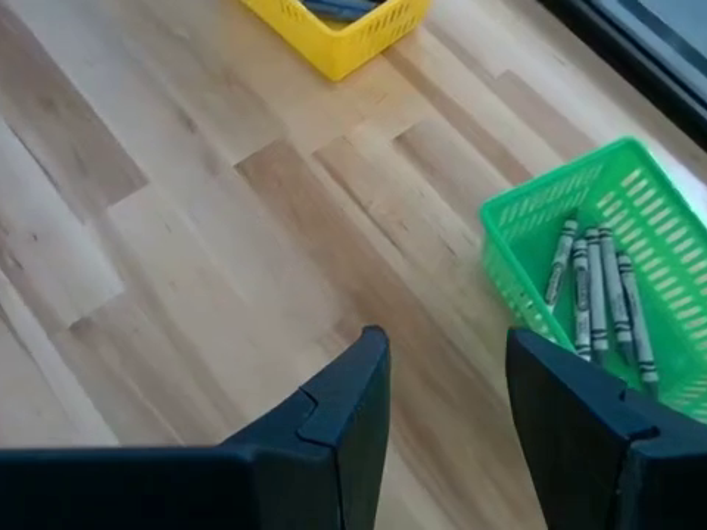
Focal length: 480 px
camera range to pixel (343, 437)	6.1 cm
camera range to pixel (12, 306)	27.2 cm
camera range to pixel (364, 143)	31.6 cm
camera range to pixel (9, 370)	26.1 cm
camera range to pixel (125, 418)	25.3 cm
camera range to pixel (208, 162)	30.7 cm
